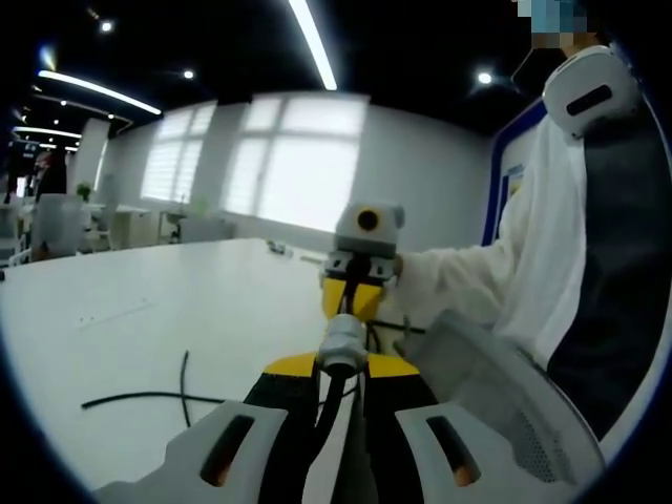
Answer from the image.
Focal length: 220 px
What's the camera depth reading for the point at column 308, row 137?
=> approximately 7.8 ft
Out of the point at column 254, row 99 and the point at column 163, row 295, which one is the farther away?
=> the point at column 254, row 99
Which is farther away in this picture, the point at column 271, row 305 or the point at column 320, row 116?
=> the point at column 320, row 116
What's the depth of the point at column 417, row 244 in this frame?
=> approximately 7.5 ft
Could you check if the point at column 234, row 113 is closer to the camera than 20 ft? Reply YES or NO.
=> YES
